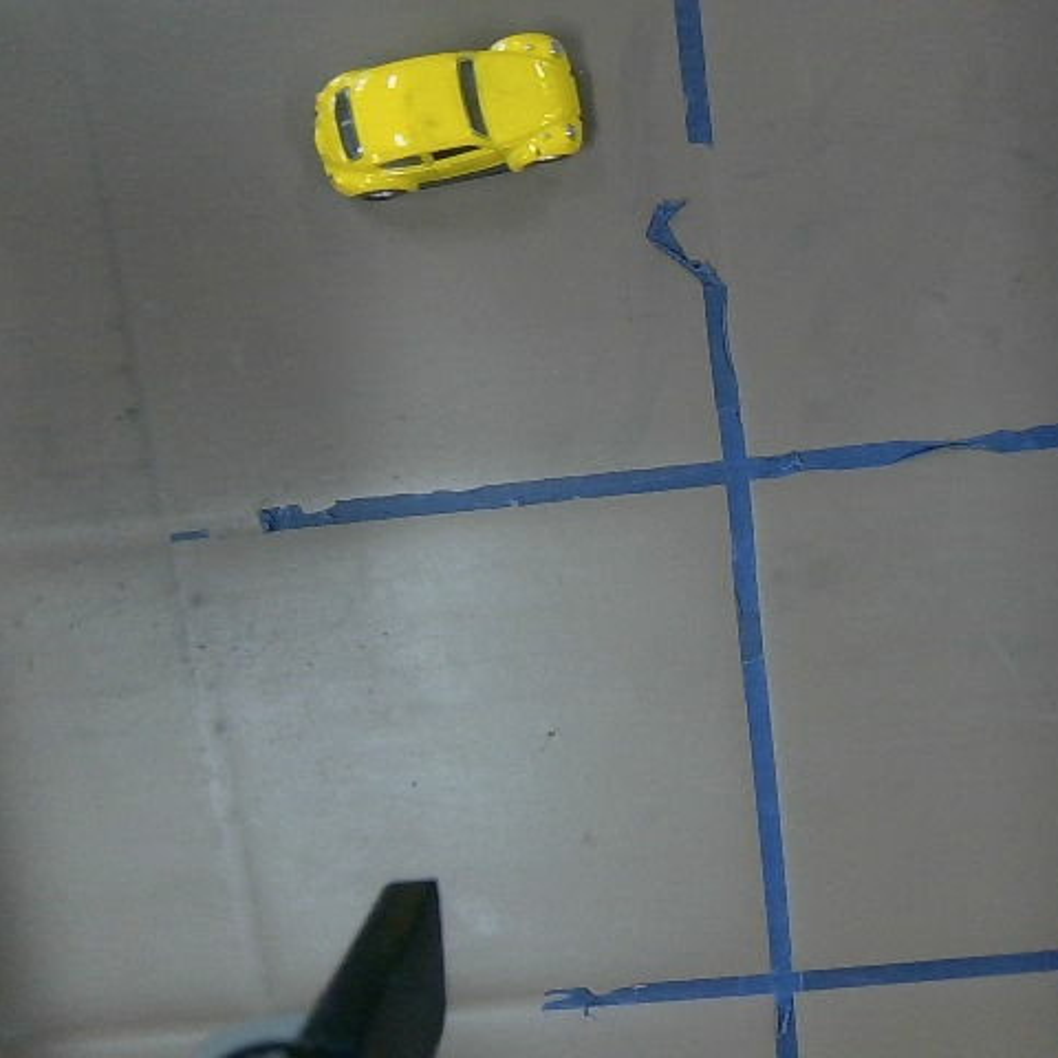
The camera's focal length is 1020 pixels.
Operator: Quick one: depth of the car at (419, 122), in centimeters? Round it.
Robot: 39 cm
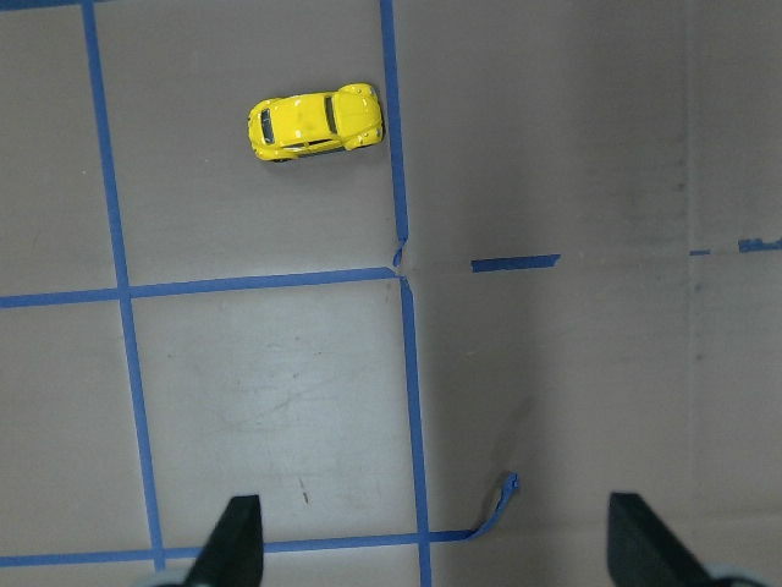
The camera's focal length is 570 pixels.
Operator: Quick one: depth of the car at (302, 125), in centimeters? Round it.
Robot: 43 cm
